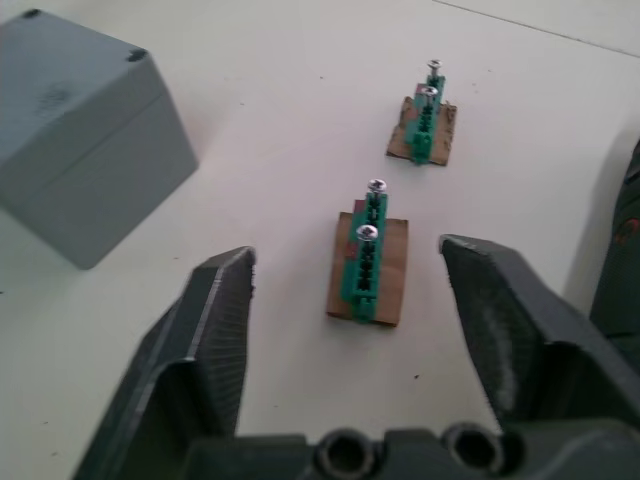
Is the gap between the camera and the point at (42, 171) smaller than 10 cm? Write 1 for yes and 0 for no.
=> 0
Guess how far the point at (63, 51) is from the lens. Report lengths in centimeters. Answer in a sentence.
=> Relative to the camera, the point at (63, 51) sits at a depth of 13.5 cm.
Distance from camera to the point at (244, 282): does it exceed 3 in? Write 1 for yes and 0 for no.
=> 1
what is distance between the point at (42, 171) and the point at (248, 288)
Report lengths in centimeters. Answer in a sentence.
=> The straight-line distance between the point at (42, 171) and the point at (248, 288) is 7.7 cm.
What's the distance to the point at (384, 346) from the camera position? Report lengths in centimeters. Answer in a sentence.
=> Along the camera's viewing axis, the point at (384, 346) is 12.1 cm out.
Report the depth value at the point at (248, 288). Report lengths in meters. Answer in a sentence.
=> From the lens, the point at (248, 288) is about 0.102 m away.
